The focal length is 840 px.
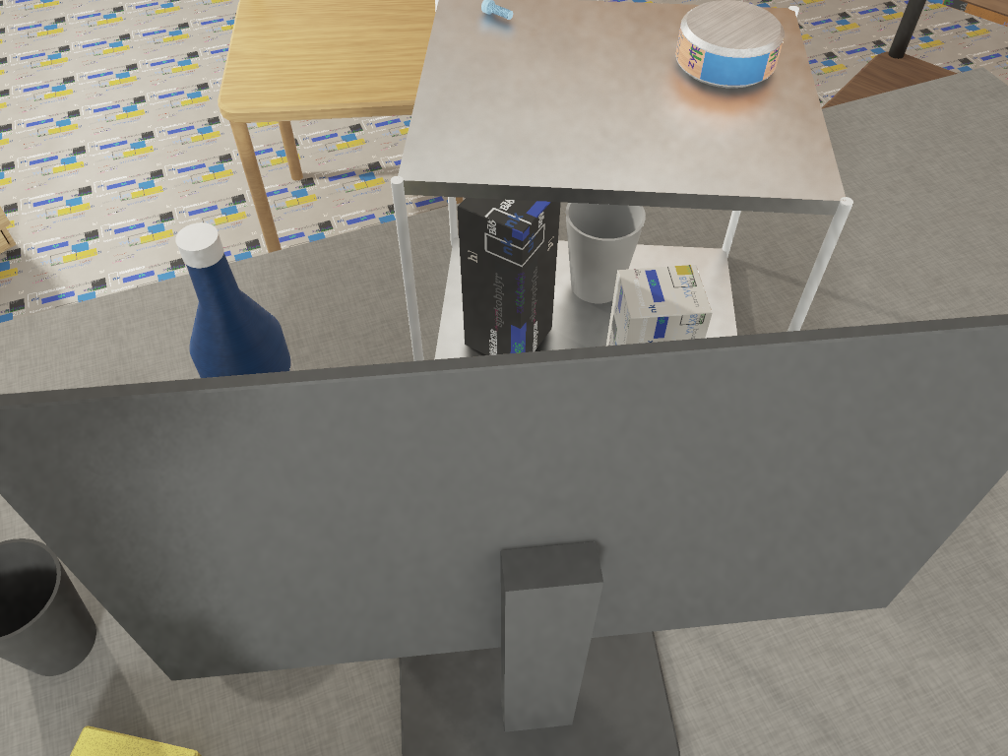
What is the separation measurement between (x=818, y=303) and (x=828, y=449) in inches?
23.50

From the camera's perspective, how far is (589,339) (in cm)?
93.1

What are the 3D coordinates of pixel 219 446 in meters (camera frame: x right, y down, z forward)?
(-0.127, 0.030, 0.376)

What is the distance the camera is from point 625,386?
0.37 m

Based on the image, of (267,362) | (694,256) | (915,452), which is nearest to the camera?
(915,452)

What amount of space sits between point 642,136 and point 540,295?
23.6 centimetres

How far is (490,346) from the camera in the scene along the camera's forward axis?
35.43 inches

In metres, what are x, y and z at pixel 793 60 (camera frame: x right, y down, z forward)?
(0.250, -0.274, 0.728)

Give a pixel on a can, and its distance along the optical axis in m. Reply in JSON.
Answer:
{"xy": [729, 43], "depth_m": 0.680}

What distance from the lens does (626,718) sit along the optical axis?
2.249 ft

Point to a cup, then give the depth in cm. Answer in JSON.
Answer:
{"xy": [58, 621], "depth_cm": 66.1}

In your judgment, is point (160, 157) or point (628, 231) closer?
point (628, 231)

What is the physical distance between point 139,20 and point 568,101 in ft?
7.59

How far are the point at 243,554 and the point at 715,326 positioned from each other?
63.4cm

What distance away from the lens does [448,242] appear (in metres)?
1.04

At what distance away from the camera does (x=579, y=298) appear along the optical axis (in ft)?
3.18

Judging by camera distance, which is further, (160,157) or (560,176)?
(160,157)

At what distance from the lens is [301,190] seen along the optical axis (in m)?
2.04

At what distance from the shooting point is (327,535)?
0.45 meters
